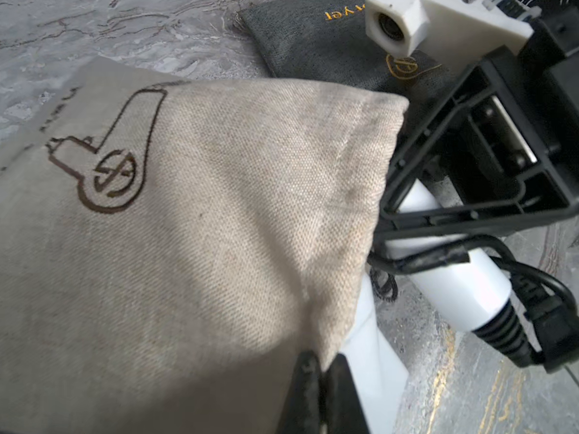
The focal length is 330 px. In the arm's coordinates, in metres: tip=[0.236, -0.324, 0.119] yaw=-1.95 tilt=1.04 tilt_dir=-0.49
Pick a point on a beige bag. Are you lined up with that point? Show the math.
Beige bag: at (103, 298)
Going straight down, the gripper lands at: (290, 392)
Offset right in the image ≈ -0.077 m
Offset up in the image ≈ 0.024 m
Image right, in the arm's axes = (cos(yaw), sin(yaw)) = (cos(-1.95), sin(-1.95)) = (-0.370, -0.929)
Image up, in the arm's axes = (-sin(yaw), cos(yaw)) = (0.929, -0.370)
Move = offset right · image right + offset up · image up = -0.077 · (-0.370, -0.929) + 0.024 · (0.929, -0.370) = (0.051, 0.063) m
New position = tip + move = (0.236, -0.324) + (0.051, 0.063) = (0.287, -0.261) m
Distance to move = √(0.051² + 0.063²) = 0.081 m
Lined up (within 0.02 m)? 0.081 ≥ 0.02, so no
